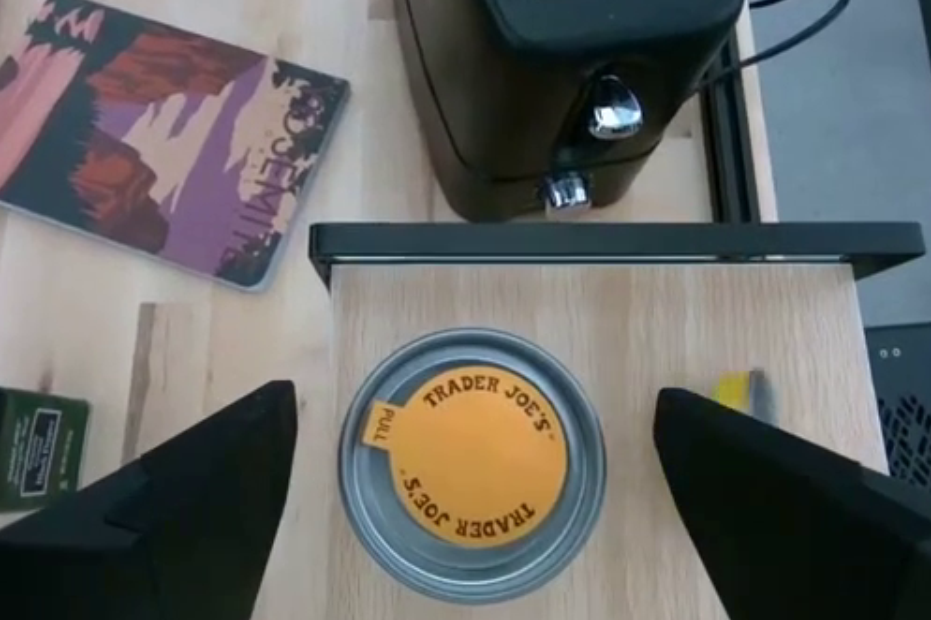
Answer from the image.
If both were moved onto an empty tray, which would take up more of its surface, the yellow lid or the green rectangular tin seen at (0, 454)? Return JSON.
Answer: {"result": "the green rectangular tin"}
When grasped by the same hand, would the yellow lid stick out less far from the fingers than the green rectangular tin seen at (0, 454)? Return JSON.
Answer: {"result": "yes"}
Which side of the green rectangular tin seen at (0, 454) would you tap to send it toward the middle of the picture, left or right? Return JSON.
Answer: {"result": "left"}
